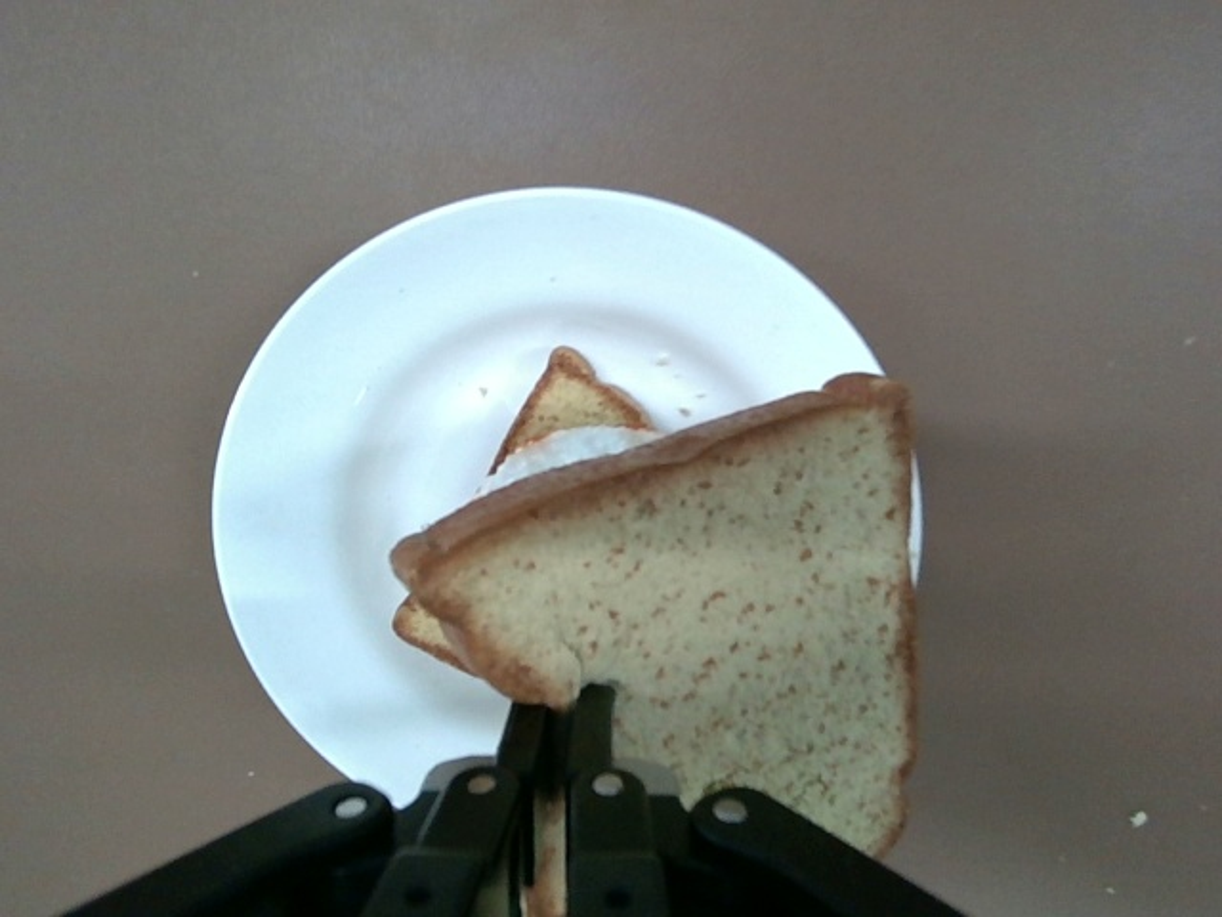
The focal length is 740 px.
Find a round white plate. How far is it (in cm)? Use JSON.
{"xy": [379, 400], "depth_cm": 24.0}
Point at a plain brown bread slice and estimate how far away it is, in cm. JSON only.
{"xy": [715, 568], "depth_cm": 15.3}
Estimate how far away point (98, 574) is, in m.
0.28
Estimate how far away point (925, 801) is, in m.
0.30
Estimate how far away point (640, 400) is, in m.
0.25
